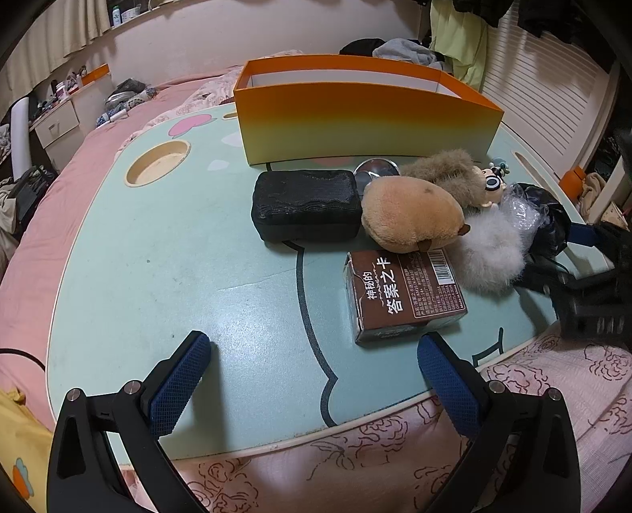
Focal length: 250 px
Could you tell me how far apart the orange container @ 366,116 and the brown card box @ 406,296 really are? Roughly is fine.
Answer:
about 14 cm
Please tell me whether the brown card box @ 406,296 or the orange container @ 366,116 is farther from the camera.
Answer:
the orange container
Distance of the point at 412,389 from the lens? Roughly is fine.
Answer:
about 10 cm
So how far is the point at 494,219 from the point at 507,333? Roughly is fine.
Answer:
about 7 cm
